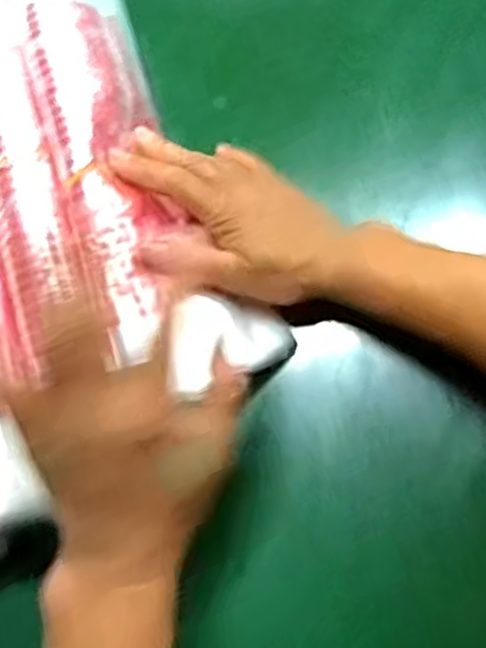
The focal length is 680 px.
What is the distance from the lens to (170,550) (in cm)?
32.4

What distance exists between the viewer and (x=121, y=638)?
32.1 cm

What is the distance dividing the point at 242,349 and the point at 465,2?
0.314 metres

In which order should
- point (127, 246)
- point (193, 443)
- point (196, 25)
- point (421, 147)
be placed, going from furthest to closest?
point (196, 25)
point (421, 147)
point (127, 246)
point (193, 443)

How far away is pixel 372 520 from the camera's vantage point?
0.411 metres

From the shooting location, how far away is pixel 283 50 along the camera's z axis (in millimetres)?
485

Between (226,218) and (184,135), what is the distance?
0.365 feet

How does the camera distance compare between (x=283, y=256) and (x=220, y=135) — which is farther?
(x=220, y=135)

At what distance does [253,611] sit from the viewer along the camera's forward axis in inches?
16.10

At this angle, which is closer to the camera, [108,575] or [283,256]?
[108,575]

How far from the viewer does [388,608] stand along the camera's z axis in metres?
0.403

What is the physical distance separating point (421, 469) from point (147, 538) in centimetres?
16.8

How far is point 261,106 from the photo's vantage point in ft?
1.566

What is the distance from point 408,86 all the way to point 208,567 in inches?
13.04

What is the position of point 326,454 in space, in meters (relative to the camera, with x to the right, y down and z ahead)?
(0.052, 0.072, 0.420)

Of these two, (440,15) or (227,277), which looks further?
(440,15)

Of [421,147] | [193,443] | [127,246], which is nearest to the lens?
[193,443]

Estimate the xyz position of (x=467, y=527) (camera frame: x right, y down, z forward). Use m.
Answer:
(0.129, 0.111, 0.400)

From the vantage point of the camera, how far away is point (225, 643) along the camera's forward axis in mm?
404

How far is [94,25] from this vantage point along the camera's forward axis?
0.435 m

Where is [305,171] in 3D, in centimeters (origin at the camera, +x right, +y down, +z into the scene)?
(4.3, -10.6, 45.8)

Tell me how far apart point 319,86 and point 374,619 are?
0.338m

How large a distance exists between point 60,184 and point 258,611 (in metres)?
0.258
